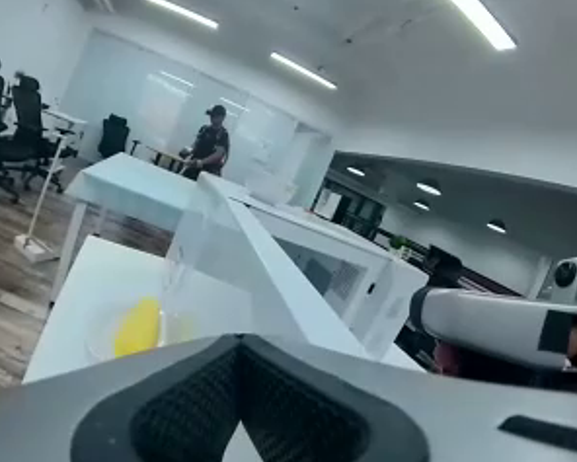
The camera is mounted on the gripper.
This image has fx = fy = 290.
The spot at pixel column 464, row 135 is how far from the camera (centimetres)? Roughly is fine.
364 cm.
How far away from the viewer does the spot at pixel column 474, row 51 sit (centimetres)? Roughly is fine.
325 cm.
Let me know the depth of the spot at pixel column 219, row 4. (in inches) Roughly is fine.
168 in.
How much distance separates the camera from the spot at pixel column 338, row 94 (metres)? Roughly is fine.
5.72 m.
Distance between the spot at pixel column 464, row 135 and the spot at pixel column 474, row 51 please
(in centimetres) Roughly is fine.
113 cm.
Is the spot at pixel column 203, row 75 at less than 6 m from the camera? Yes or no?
Yes.
